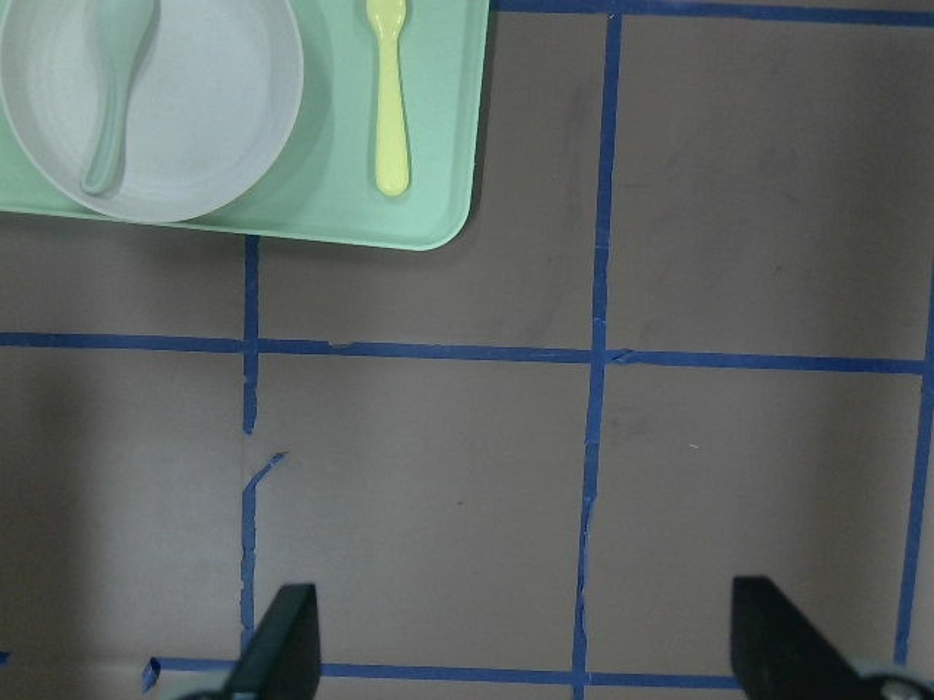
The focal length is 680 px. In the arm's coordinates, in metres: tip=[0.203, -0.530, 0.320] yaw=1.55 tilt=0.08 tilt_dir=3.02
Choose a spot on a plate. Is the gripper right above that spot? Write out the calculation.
Plate: at (215, 101)
Spot straight below the gripper: (487, 424)
Gap right in the image: about -0.181 m
Gap up in the image: about 0.224 m
Image right, in the arm's axes = (cos(yaw), sin(yaw)) = (cos(1.55), sin(1.55)) = (0.021, 1.000)
Image up, in the arm's axes = (-sin(yaw), cos(yaw)) = (-1.000, 0.021)
Move = gap right * image right + gap up * image up = -0.181 * (0.021, 1.000) + 0.224 * (-1.000, 0.021) = (-0.228, -0.176) m
New position = tip + move = (0.203, -0.530) + (-0.228, -0.176) = (-0.025, -0.706) m
Distance to move = sqrt((-0.228)^2 + (-0.176)^2) = 0.288 m
Lined up (within 0.02 m)? 0.288 >= 0.02, so no
